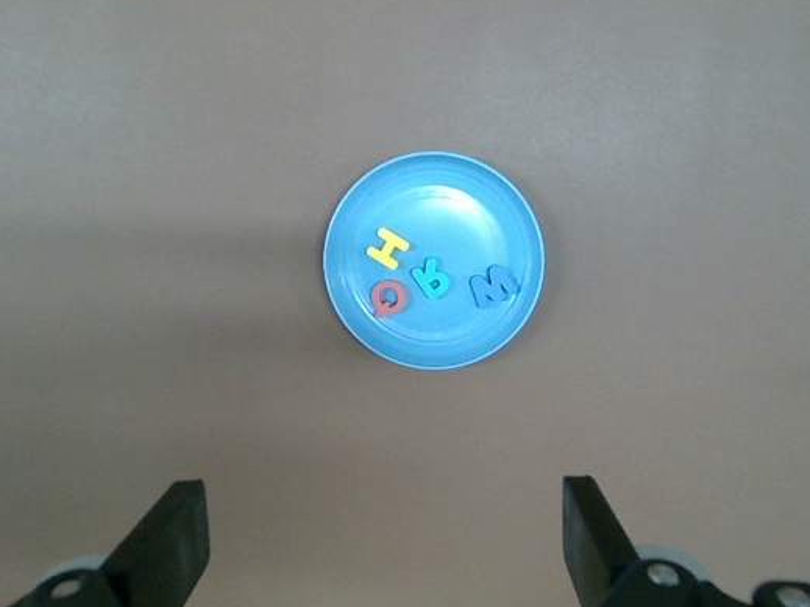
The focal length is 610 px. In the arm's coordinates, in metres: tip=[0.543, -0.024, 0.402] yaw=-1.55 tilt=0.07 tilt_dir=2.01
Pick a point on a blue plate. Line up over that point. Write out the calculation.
Blue plate: pixel (434, 247)
Spot straight below the gripper: (437, 268)
Offset right in the picture ≈ -0.004 m
Offset up in the picture ≈ 0.019 m
Picture right, in the arm's axes = (cos(yaw), sin(yaw)) = (cos(-1.55), sin(-1.55)) = (0.021, -1.000)
Picture up, in the arm's axes = (-sin(yaw), cos(yaw)) = (1.000, 0.021)
Move = offset right × picture right + offset up × picture up = -0.004 × (0.021, -1.000) + 0.019 × (1.000, 0.021) = (0.019, 0.004) m
Goal = tip + move = (0.543, -0.024) + (0.019, 0.004) = (0.562, -0.020) m
Distance to move = √(0.019² + 0.004²) = 0.019 m
Already lined up (within 0.02 m)? 0.019 < 0.02, so yes
